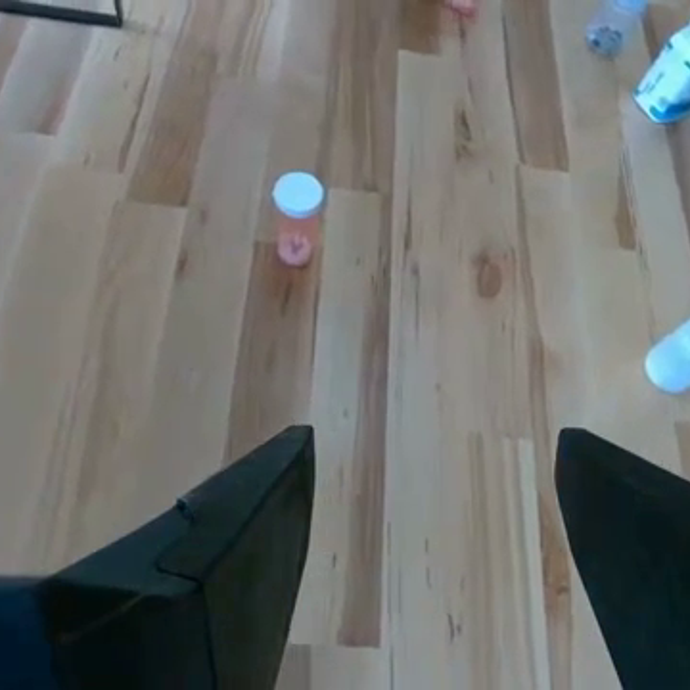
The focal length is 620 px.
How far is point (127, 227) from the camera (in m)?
0.379
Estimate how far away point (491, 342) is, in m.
0.388
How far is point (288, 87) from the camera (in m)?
0.447
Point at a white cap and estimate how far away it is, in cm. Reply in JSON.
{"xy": [299, 188], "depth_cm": 33.9}
